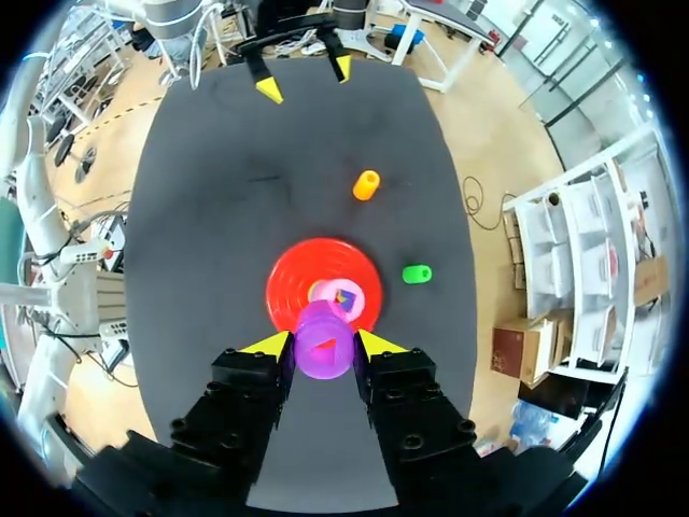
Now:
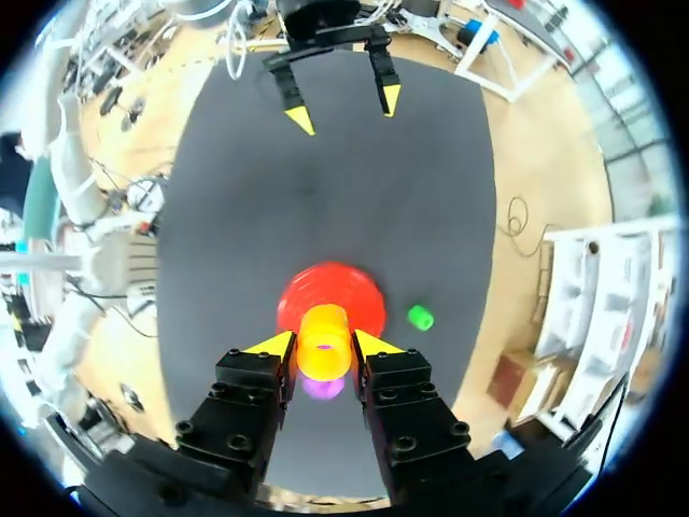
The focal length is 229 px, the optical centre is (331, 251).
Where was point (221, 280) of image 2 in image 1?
[199, 287]
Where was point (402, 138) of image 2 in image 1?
[356, 119]
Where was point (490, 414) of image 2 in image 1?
[502, 387]
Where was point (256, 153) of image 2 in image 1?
[221, 153]
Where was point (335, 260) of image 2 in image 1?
[317, 237]
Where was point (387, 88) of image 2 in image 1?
[339, 59]
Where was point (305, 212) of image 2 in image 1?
[277, 197]
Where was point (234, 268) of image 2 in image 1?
[211, 270]
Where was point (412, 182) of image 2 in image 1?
[374, 154]
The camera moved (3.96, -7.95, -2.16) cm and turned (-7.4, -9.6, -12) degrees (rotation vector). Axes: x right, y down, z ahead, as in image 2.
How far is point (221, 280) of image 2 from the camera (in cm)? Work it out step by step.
Match in image 1: (199, 287)
Lens distortion: too large to triangulate
Estimated depth: about 38.3 cm
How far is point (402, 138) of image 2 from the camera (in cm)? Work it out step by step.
Match in image 1: (356, 119)
Lens distortion: too large to triangulate
Estimated depth: about 35.7 cm
